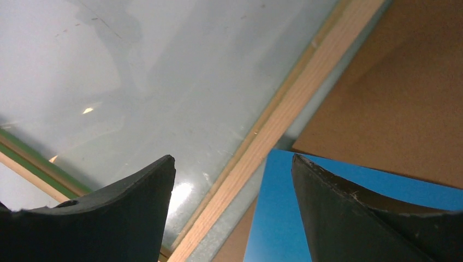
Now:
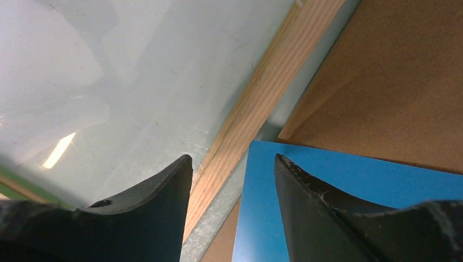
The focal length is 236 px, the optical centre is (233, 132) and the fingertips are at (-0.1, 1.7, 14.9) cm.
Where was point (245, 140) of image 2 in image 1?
[266, 148]
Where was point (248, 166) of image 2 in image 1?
[266, 171]
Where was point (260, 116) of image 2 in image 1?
[279, 129]
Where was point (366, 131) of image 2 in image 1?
[364, 145]
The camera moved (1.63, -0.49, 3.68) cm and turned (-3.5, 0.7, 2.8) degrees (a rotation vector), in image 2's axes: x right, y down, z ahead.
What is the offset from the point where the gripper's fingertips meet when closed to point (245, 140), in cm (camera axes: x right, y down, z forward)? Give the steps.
Match in image 1: (266, 148)
Lens distortion: small
Corrected for the turn = (266, 148) rotated by (3.5, -0.7, -2.8) degrees = (263, 132)
Disparity in x = 263 - 245 = 18 px
Pixels from centre = 263 - 233 = 30 px
Depth = (focal length · move right - pixels from centre · move ahead) / disparity = (236 · 1.63 - 30 · 3.68) / 18 = (384.68 - 110.4) / 18 = 274.28 / 18 = 15.2 cm
Right of the camera = (x - centre x) · depth / focal length = (245 - 233) · 15.2 / 236 = 0.8 cm
Down from the camera = (y - centre y) · depth / focal length = (140 - 132) · 15.2 / 236 = 0.5 cm
Offset = (right, down, depth) - fingertips = (0.8, 0.5, 15.2) - (-0.1, 1.7, 14.9) = (0.9, -1.2, 0.3) cm
Between the fingers? maybe
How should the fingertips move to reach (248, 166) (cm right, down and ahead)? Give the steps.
Match in image 1: (266, 171)
Lens distortion: small
Corrected for the turn = (266, 171) rotated by (3.5, -0.7, -2.8) degrees = (264, 155)
Disparity in x = 264 - 248 = 16 px
Pixels from centre = 264 - 233 = 31 px
Depth = (focal length · move right - pixels from centre · move ahead) / disparity = (236 · 1.63 - 31 · 3.68) / 16 = (384.68 - 114.08) / 16 = 270.6 / 16 = 16.9 cm
Right of the camera = (x - centre x) · depth / focal length = (248 - 233) · 16.9 / 236 = 1.1 cm
Down from the camera = (y - centre y) · depth / focal length = (166 - 132) · 16.9 / 236 = 2.4 cm
Offset = (right, down, depth) - fingertips = (1.1, 2.4, 16.9) - (-0.1, 1.7, 14.9) = (1.2, 0.7, 2.0) cm
Between the fingers? no
